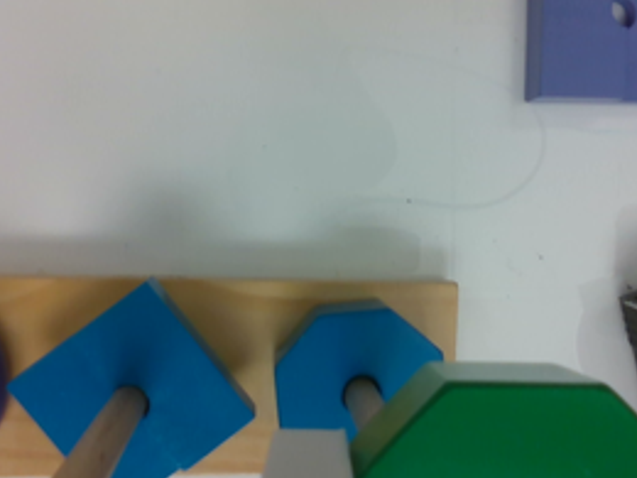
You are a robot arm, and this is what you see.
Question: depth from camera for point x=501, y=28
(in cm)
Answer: 34.9

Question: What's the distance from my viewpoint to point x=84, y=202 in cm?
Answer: 34.1

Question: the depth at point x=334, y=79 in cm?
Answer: 34.5

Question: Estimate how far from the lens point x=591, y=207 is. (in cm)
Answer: 35.6

